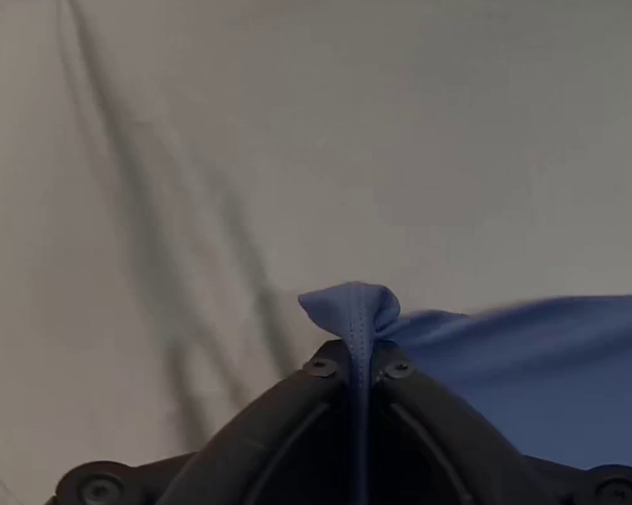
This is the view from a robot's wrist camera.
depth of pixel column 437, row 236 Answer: 15.7cm
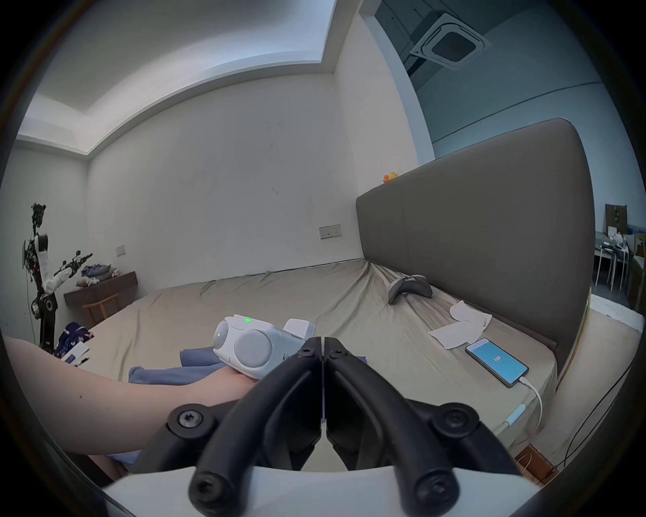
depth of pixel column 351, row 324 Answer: 56.0cm
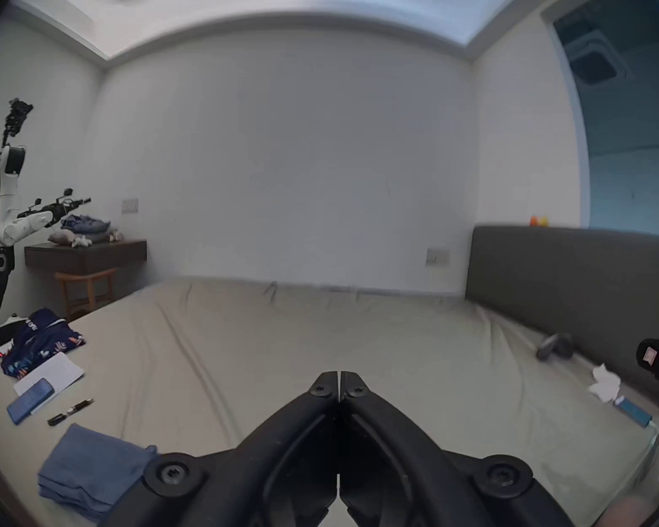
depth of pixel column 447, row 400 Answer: 46.3cm
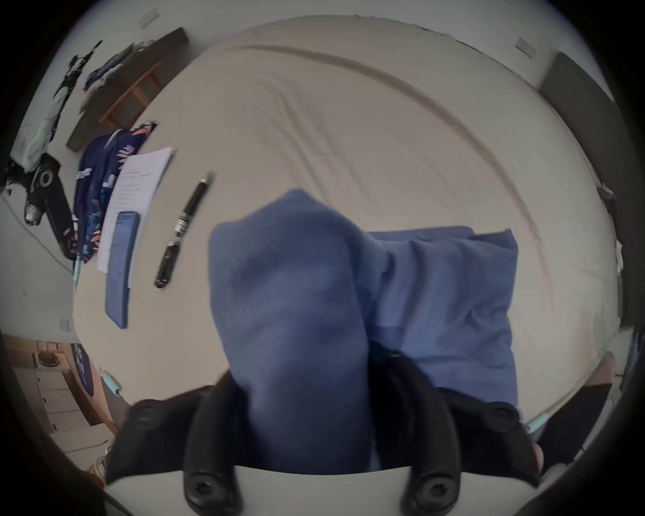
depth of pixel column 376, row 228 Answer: 15.3cm
